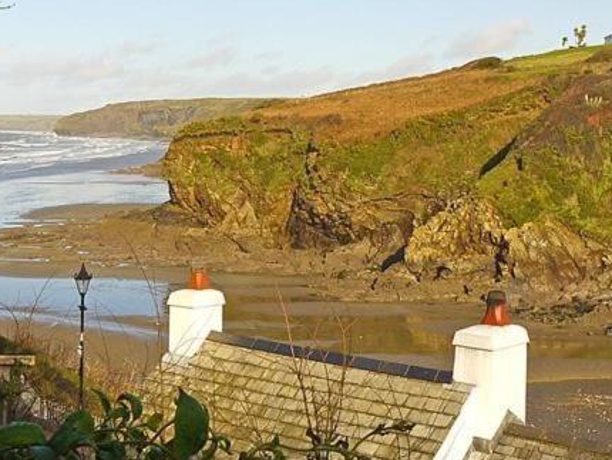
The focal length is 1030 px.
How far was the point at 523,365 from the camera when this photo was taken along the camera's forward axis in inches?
460

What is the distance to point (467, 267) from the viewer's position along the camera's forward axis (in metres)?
43.6

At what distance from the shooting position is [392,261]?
47.9m

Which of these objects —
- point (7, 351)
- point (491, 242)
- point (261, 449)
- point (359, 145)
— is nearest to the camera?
point (261, 449)

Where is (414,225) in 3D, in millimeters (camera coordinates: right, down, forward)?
(5046, -236, 48161)

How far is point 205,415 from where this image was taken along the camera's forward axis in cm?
221

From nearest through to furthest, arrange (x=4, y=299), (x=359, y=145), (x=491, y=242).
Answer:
(x=4, y=299), (x=491, y=242), (x=359, y=145)

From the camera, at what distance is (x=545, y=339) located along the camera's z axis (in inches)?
1329

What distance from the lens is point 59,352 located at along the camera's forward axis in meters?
27.0

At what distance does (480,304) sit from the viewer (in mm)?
39296

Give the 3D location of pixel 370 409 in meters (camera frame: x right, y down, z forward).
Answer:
(0.68, 1.86, 11.11)

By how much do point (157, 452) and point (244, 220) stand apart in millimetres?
53409

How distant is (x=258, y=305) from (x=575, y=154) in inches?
667

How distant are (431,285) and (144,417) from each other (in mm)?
39150

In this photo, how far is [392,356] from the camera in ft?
101

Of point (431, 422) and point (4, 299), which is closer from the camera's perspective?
point (431, 422)

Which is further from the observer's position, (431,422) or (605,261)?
(605,261)

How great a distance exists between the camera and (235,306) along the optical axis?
3827 cm

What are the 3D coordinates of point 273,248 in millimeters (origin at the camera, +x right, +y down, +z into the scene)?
(-1627, 896, 52669)

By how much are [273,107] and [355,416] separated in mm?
54328

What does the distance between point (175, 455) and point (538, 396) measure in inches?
1010

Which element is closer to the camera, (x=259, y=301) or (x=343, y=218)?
(x=259, y=301)

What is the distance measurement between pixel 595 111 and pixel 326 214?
1393 centimetres
